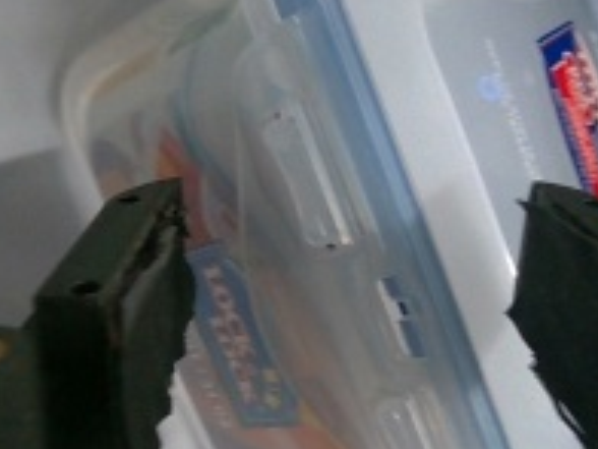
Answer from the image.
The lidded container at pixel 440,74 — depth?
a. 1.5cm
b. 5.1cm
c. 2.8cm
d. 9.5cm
d. 9.5cm
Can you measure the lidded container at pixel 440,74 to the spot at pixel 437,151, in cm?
1.3cm
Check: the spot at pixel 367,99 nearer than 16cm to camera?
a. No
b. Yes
b. Yes
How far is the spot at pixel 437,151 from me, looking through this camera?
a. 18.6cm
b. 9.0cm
b. 9.0cm
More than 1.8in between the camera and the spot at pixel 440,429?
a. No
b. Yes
b. Yes
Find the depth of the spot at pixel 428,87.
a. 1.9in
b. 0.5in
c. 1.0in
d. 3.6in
d. 3.6in
